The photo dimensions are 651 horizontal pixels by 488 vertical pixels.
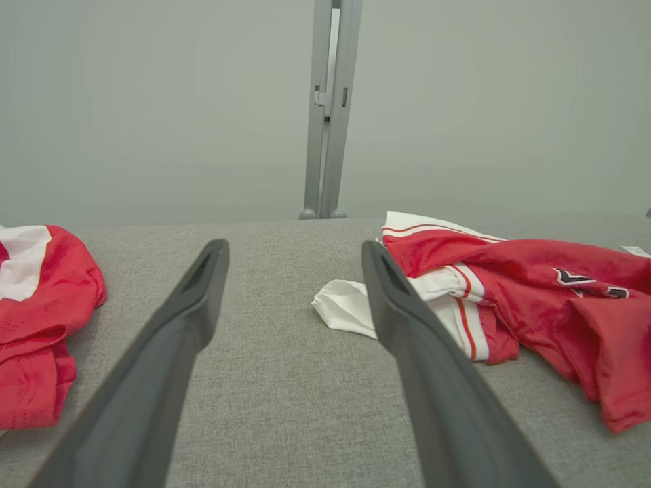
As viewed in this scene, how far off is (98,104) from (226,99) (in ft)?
0.761

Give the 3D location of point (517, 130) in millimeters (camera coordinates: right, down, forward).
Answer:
(419, -250, 765)

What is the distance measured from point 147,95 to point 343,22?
1.239 feet

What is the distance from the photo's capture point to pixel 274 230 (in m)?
0.407

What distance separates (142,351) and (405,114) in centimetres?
71.5

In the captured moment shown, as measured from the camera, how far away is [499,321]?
0.265 m

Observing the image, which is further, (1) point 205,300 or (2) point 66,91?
(2) point 66,91

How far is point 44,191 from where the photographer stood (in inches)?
23.31

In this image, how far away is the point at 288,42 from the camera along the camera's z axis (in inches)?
22.70

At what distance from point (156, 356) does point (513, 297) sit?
0.845ft

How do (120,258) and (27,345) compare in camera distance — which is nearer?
(27,345)

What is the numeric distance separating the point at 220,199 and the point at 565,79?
77.3cm

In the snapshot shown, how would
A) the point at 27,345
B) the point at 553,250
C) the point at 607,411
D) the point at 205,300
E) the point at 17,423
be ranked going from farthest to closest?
the point at 553,250
the point at 607,411
the point at 27,345
the point at 17,423
the point at 205,300

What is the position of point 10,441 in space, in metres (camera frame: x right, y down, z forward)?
(-0.179, 0.114, 0.164)

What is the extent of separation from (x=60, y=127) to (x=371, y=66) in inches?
23.42

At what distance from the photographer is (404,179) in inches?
30.16

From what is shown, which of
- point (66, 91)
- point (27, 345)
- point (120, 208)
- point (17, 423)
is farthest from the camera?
point (120, 208)

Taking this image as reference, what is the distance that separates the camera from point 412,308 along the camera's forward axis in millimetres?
82

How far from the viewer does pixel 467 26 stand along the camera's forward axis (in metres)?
0.629

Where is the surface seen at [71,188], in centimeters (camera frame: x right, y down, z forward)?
(-51.3, -11.2, 60.4)

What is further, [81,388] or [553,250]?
[553,250]

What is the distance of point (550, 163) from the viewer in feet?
2.728

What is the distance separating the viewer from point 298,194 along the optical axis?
73.3 centimetres
